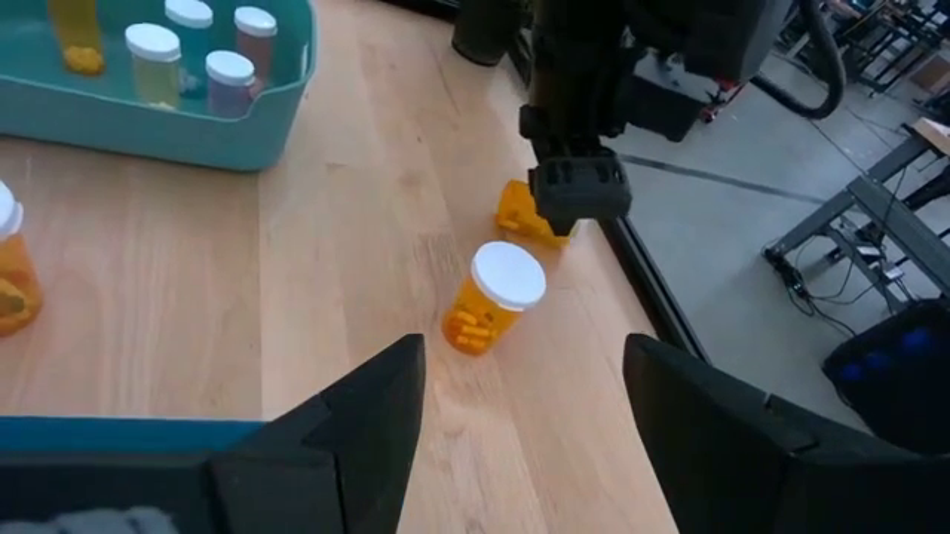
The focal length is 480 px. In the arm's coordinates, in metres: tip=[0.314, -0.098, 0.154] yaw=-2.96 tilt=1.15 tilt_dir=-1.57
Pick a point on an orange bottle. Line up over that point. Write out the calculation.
Orange bottle: pixel (21, 295)
Spot straight below the gripper: below the image
Offset right in the image ~ -0.169 m
Offset up in the image ~ 0.072 m
Image right, in the arm's axes = (cos(yaw), sin(yaw)) = (cos(-2.96), sin(-2.96)) = (-0.984, -0.181)
Image up, in the arm's axes = (-sin(yaw), cos(yaw)) = (0.181, -0.984)
Move = offset right * image right + offset up * image up = -0.169 * (-0.984, -0.181) + 0.072 * (0.181, -0.984) = (0.179, -0.040) m
Target = tip + move = (0.314, -0.098) + (0.179, -0.040) = (0.493, -0.138) m
Length of the move = sqrt(0.179**2 + (-0.040)**2) = 0.183 m
Lined up already (within 0.02 m)? 0.183 >= 0.02, so no
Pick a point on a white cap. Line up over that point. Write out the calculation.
White cap: pixel (506, 267)
Spot straight below the gripper: below the image
Offset right in the image ~ 0.046 m
Offset up in the image ~ 0.127 m
Image right, in the arm's axes = (cos(yaw), sin(yaw)) = (cos(-2.96), sin(-2.96)) = (-0.984, -0.181)
Image up, in the arm's axes = (-sin(yaw), cos(yaw)) = (0.181, -0.984)
Move = offset right * image right + offset up * image up = 0.046 * (-0.984, -0.181) + 0.127 * (0.181, -0.984) = (-0.022, -0.133) m
Target = tip + move = (0.314, -0.098) + (-0.022, -0.133) = (0.292, -0.231) m
Length of the move = sqrt((-0.022)**2 + (-0.133)**2) = 0.135 m
Lined up already (within 0.02 m)? 0.135 >= 0.02, so no
